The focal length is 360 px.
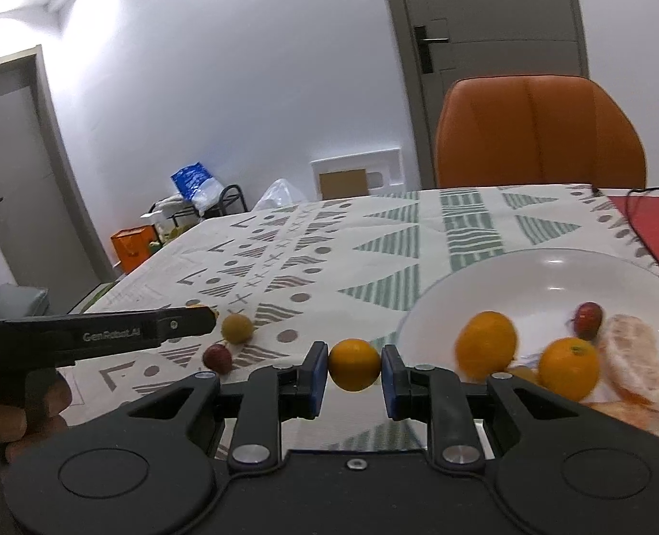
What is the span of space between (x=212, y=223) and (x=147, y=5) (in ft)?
6.405

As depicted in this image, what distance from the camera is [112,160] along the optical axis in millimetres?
2154

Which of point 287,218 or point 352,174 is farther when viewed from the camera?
point 352,174

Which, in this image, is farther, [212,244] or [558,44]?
[558,44]

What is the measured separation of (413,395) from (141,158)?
2.488m

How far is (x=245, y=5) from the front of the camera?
1.429 metres

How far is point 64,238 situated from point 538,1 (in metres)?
3.286

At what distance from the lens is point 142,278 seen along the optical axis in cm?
48.7

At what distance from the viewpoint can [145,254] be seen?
7.578ft

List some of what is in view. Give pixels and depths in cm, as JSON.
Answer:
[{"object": "small red fruit", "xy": [589, 316], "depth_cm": 18.5}, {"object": "white bowl", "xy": [539, 275], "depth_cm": 23.5}]

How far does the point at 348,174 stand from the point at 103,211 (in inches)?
79.29

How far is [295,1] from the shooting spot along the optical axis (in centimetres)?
137.0

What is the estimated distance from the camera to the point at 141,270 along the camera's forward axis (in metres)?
0.519

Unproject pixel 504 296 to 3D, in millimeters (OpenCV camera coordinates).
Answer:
(127, 21, 238)

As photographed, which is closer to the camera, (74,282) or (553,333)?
(553,333)

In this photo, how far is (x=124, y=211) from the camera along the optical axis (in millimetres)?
2358

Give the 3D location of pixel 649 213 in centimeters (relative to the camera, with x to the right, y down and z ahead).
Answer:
(39.9, -6.8, 31.1)

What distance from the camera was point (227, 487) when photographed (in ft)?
0.160
